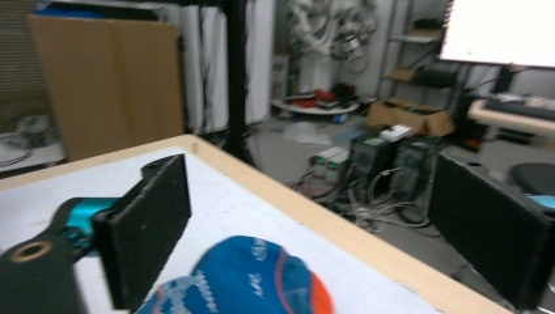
Out of the cap at (250,280) and the surface at (97,292), which one is the farther away? Format: JSON
Answer:
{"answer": "surface at (97,292)"}
At what distance from the camera does the surface at (22,220) appear? Report lengths in millimeters. Format: JSON
Answer:
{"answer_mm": 415}
How far from the camera would you say the surface at (422,102) is? Report lengths in millimeters. Format: JSON
Answer:
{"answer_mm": 2927}
whats closer to the camera the surface at (458,60) or the surface at (466,87)
Format: JSON
Answer:
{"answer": "surface at (458,60)"}
depth from camera for the surface at (145,217)
Report lengths in millimeters. Format: JSON
Answer:
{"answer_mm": 70}
What's the depth to the surface at (358,50)? Report lengths in millimeters. Format: JSON
Answer:
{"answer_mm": 2920}
Distance between the cap at (250,280) and the surface at (97,292) please
Report lengths in millimeters. Format: JSON
Answer:
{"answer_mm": 208}
